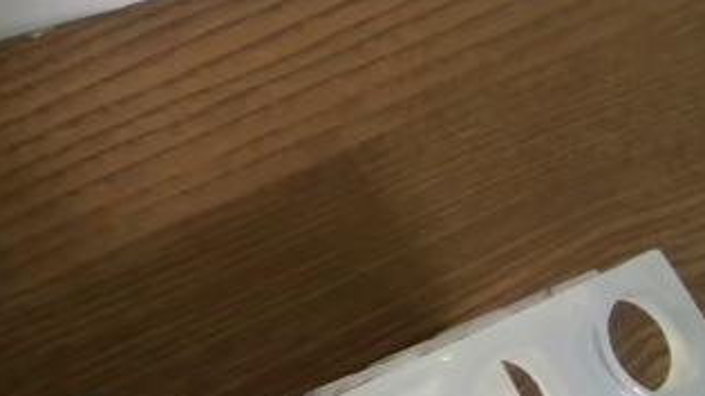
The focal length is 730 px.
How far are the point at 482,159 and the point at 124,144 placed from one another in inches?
4.92

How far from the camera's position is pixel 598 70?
0.30 metres

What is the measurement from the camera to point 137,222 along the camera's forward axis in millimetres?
220

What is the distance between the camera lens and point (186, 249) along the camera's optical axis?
0.22 m

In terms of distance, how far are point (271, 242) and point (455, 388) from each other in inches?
4.09

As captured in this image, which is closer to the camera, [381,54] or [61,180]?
[61,180]

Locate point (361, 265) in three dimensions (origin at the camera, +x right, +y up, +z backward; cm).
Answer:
(0.2, -2.1, -24.0)

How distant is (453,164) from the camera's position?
0.26 meters

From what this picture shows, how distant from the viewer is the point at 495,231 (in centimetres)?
26.0

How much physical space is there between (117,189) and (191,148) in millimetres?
28

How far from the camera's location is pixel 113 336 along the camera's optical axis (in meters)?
0.21

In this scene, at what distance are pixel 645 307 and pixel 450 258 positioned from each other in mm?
94

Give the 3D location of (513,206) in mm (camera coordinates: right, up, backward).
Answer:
(53, -3, -266)

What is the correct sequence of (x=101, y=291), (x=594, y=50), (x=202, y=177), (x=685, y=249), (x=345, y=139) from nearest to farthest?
(x=101, y=291) < (x=202, y=177) < (x=345, y=139) < (x=685, y=249) < (x=594, y=50)

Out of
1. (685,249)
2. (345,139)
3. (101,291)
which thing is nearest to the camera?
(101,291)

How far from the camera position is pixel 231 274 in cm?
22.4

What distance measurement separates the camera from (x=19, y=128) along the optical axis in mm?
217

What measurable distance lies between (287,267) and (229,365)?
0.04 metres

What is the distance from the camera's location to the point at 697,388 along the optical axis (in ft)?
0.51

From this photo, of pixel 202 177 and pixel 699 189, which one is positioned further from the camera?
pixel 699 189

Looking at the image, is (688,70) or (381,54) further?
(688,70)

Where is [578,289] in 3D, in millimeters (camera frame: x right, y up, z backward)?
(43, -18, -156)

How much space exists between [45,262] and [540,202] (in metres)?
0.17
